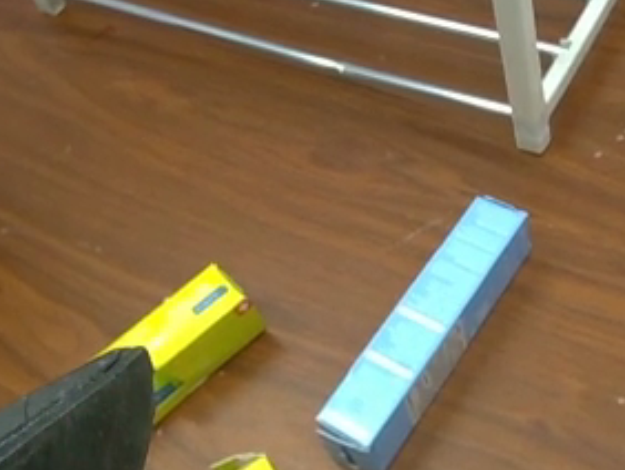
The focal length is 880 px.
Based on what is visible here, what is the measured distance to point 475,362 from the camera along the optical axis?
0.470 m

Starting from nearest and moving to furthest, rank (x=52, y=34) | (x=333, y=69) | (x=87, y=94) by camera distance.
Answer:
(x=333, y=69)
(x=87, y=94)
(x=52, y=34)

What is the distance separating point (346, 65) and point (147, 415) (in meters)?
0.490

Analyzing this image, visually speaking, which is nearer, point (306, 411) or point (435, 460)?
point (435, 460)

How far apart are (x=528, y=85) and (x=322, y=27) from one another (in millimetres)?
217

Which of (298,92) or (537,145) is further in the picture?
(298,92)

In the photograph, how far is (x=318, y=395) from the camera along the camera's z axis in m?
0.485

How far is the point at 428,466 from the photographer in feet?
1.452

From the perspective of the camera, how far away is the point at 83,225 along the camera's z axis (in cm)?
60.9

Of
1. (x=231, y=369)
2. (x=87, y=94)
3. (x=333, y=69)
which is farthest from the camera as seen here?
(x=87, y=94)

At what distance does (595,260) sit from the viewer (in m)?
0.486

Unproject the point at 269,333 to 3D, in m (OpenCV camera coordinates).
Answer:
(-0.024, 0.058, 0.518)

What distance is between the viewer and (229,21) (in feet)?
2.299

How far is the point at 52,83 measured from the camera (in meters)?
0.709

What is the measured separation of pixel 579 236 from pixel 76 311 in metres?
0.315

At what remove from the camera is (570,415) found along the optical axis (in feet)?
1.433

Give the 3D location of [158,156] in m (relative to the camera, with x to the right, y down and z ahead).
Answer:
(-0.107, -0.055, 0.629)

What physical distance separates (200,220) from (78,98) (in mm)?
176

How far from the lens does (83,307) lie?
56.7cm

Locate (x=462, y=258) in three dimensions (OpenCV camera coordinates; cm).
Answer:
(8.1, 1.3, 46.6)

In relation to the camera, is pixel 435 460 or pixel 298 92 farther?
pixel 298 92

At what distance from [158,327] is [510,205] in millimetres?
205

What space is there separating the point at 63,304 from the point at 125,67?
215 millimetres
